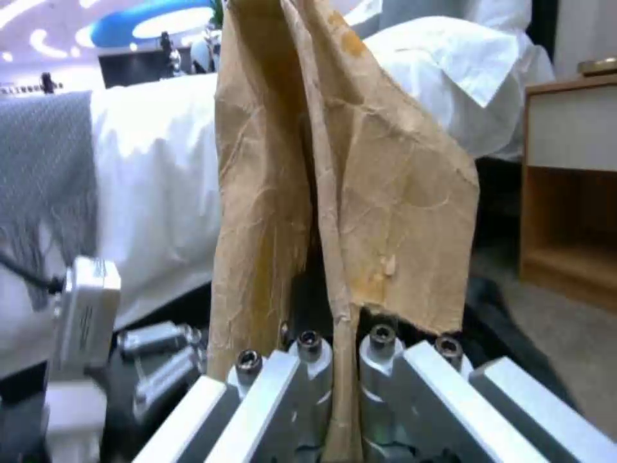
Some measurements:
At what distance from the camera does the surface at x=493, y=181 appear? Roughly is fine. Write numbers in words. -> ninety-seven centimetres
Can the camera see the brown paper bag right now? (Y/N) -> Y
